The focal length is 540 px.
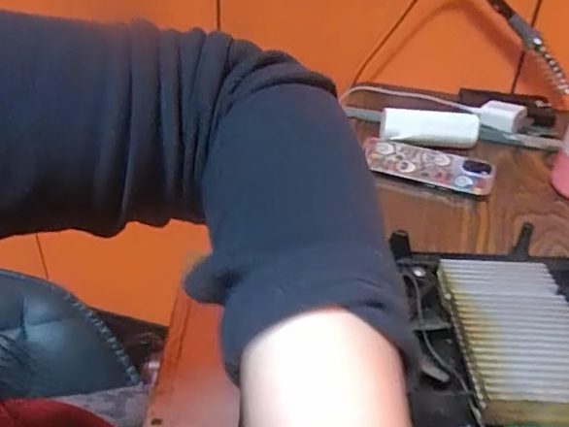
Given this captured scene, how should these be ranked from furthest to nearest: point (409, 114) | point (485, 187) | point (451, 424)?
1. point (409, 114)
2. point (485, 187)
3. point (451, 424)

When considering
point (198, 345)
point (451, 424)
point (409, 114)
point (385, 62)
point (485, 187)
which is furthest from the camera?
point (385, 62)

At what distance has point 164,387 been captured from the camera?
0.350 m

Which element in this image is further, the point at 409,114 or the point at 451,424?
the point at 409,114

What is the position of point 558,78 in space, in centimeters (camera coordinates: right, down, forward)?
(32.4, -16.0, 64.2)

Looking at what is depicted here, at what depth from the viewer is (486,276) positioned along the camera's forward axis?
0.394 metres

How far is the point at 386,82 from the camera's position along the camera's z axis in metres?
0.770

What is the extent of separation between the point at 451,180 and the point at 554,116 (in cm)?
20.9

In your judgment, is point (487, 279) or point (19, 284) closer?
point (487, 279)

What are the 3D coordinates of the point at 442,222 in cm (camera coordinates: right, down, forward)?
(14.9, 0.9, 51.4)

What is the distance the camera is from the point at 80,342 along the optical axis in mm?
733

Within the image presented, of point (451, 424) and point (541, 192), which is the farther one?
point (541, 192)

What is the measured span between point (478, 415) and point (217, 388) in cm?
16.2

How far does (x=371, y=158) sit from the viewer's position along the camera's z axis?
0.588 m

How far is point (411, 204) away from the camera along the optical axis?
0.537 meters

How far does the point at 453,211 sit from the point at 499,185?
5.8 centimetres

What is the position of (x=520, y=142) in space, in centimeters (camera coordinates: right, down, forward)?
(26.6, -8.0, 61.3)

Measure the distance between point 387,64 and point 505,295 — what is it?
1.394 feet

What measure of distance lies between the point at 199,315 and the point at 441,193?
28.2 cm

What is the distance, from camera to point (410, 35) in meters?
0.681

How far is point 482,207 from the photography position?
523 millimetres

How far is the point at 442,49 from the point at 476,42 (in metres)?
0.046

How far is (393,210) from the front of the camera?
0.536 m
